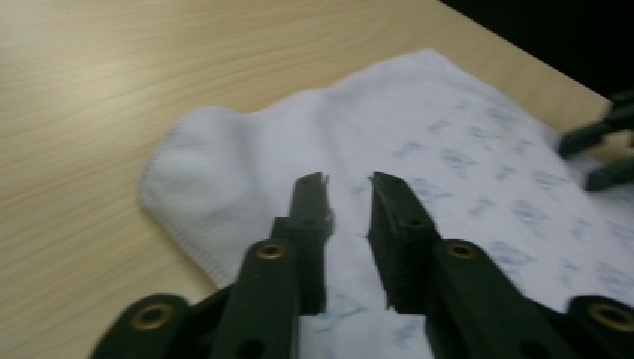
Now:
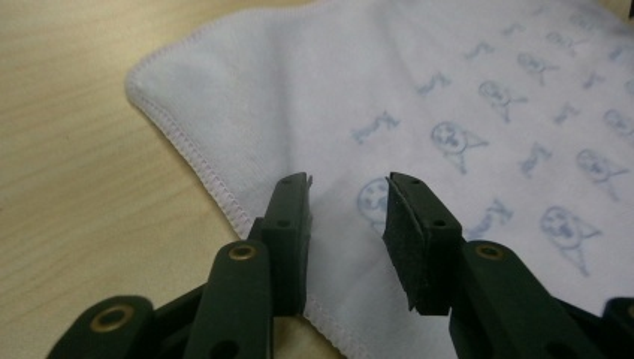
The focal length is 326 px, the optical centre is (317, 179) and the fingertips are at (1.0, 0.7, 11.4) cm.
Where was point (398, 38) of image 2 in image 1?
[337, 136]
